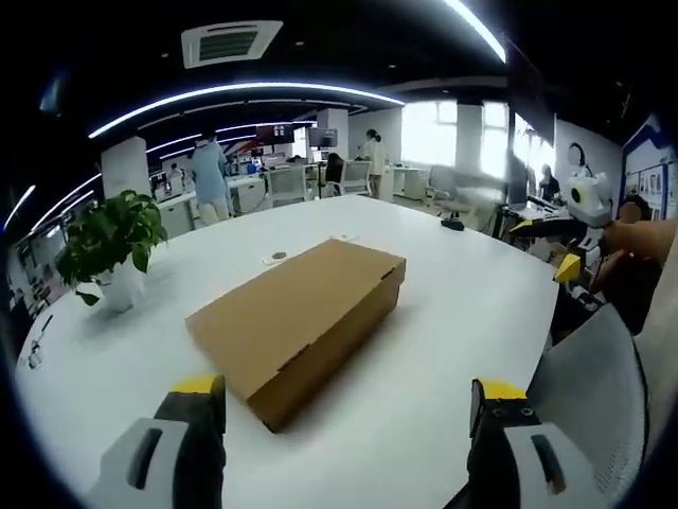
Query: Work out whether the spot at pixel 237,202 or the brown shoe box seen at 297,317 is the more distant one.
Result: the spot at pixel 237,202
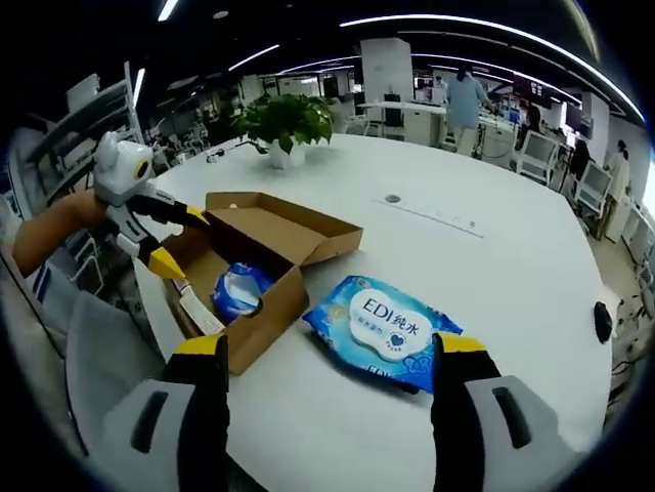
Query: Work out whether the white table seen at 512,277 or the potted plant seen at 282,121 is the more distant one.
Result: the potted plant
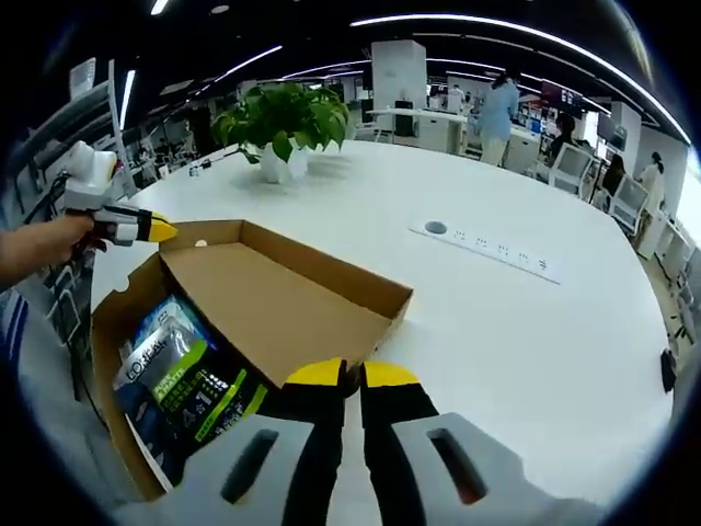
Query: Work out whether the spot at pixel 207,375 or the flat strip seen at 487,243 is the more distant one.
Result: the flat strip seen at 487,243
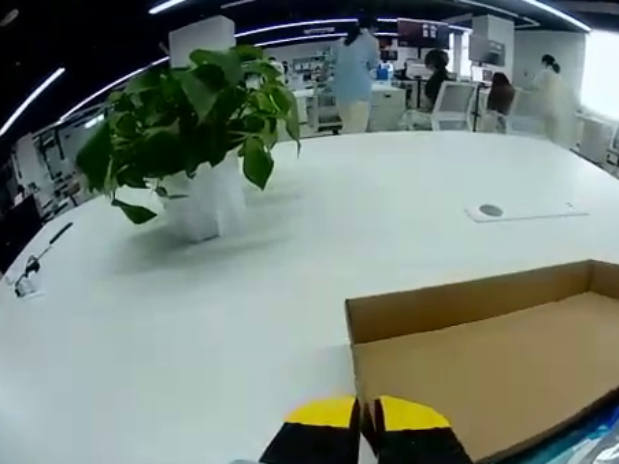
Query: Work out whether the leafy green plant seen at 185,126 or the spot at pixel 158,403 is the more distant one.
Result: the leafy green plant seen at 185,126
